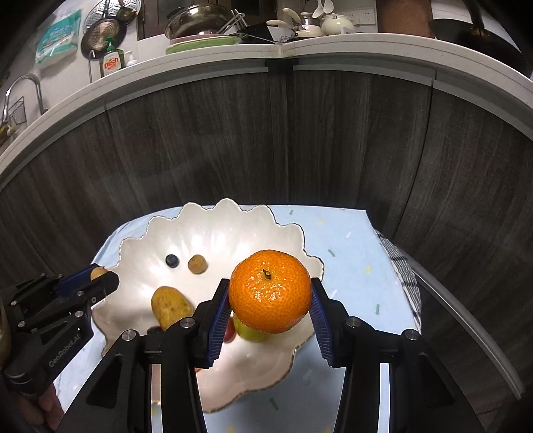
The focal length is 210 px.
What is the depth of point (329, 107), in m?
0.368
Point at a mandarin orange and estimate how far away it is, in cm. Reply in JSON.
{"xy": [270, 291], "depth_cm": 9.0}
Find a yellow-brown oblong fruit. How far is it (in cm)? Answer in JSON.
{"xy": [172, 306], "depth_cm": 20.5}
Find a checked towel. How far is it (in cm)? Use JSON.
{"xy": [405, 276], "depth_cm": 25.3}
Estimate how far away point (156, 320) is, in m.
0.224
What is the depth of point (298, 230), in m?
0.250
